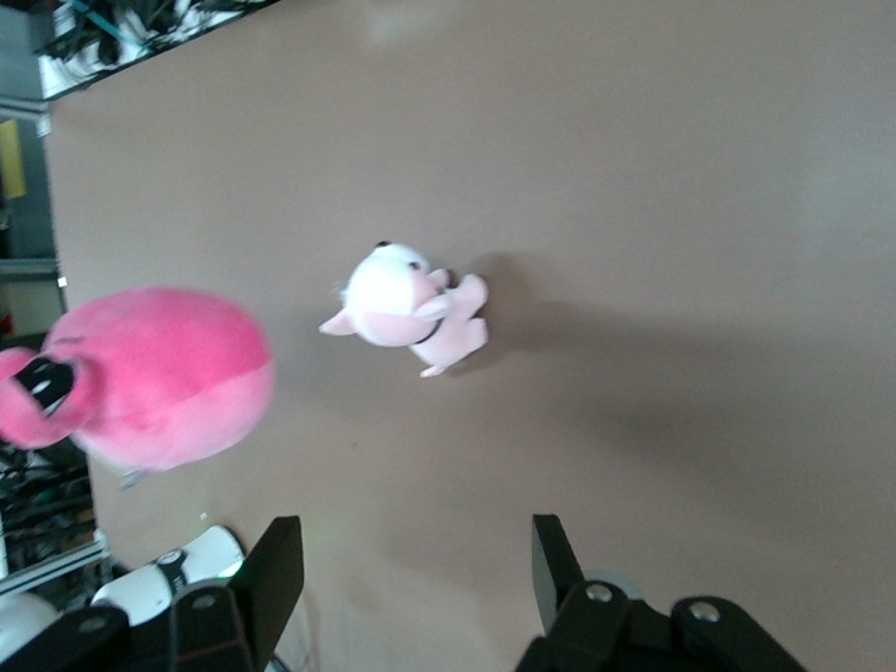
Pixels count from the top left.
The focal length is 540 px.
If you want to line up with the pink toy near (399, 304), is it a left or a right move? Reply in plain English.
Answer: The pink toy near (399, 304) is positioned to the gripper's left.
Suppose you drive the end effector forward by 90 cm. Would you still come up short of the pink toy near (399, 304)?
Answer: no
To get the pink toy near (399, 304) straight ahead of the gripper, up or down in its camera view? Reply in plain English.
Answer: As shown by the wrist cam, the gripper reaches the pink toy near (399, 304) in aim by moving up.
